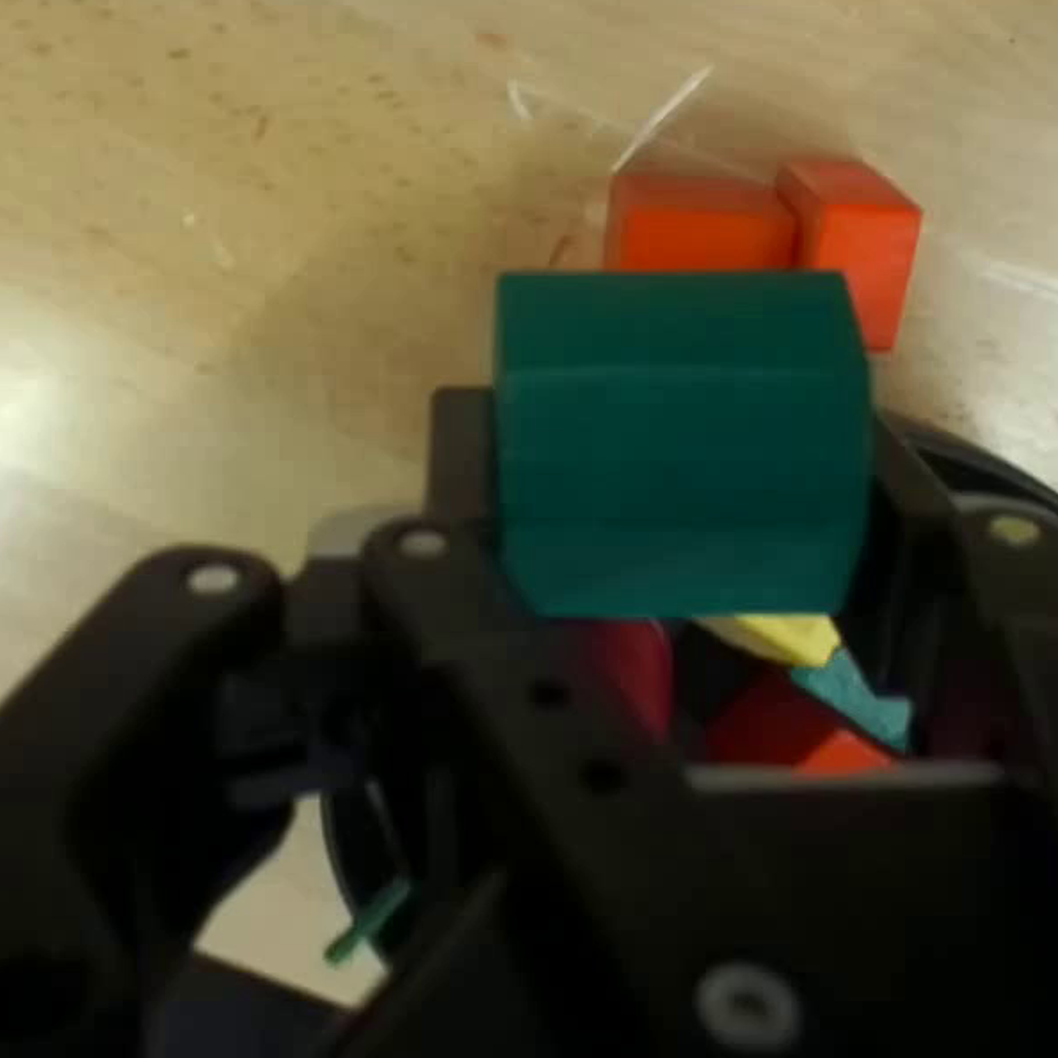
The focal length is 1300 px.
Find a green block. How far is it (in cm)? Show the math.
Pixel: (680, 445)
Opposite edges: (495, 448), (872, 444)
Span in pixels = √((872 - 495)² + (448 - 444)²) = 377 px
True span ≈ 4.3 cm
Distance from the camera = focal length · true span / span in pixels = 1300 · 4.3 / 377 = 14.8 cm
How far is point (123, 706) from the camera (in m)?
0.099
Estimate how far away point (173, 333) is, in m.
0.291
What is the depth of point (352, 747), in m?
0.120
